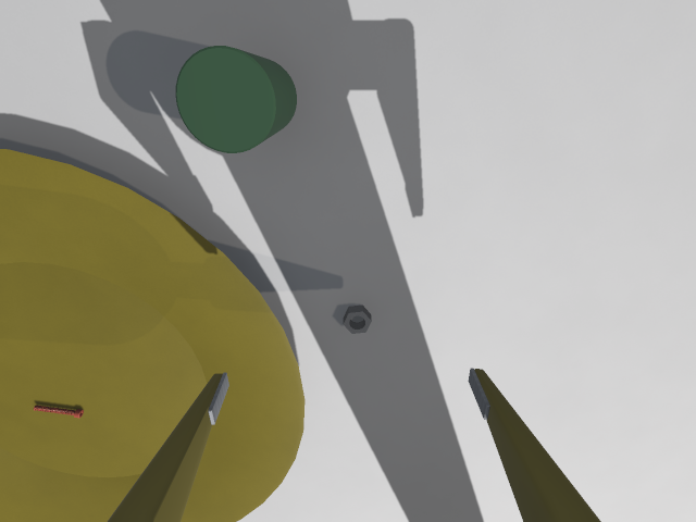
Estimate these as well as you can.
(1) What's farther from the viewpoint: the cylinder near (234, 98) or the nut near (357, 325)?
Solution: The nut
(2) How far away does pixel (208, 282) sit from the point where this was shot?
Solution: About 0.180 m
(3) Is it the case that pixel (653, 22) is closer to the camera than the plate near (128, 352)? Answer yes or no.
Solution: Yes
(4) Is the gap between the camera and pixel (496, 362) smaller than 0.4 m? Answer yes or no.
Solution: Yes
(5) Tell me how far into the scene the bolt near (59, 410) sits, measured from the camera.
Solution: About 0.222 m
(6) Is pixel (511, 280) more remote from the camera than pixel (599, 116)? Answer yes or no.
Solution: Yes
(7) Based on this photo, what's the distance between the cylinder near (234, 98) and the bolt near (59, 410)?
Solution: About 0.219 m
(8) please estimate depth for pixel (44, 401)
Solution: About 0.223 m
